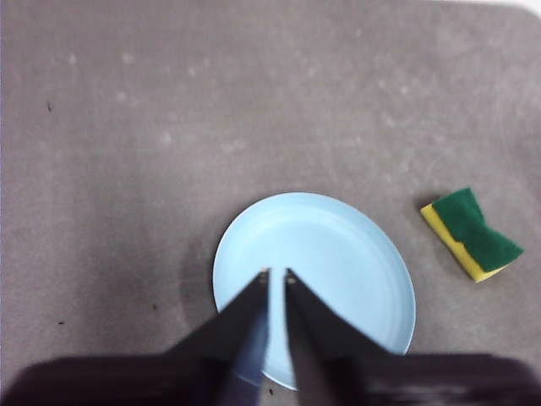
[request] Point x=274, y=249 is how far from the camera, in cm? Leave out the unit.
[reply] 39.4
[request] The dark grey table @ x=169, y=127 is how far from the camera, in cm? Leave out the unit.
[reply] 45.3
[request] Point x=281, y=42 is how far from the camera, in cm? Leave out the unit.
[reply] 59.7
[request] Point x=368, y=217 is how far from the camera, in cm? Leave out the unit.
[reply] 42.9
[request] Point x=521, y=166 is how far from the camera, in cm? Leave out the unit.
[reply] 57.8
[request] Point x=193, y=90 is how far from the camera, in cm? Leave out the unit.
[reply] 49.5
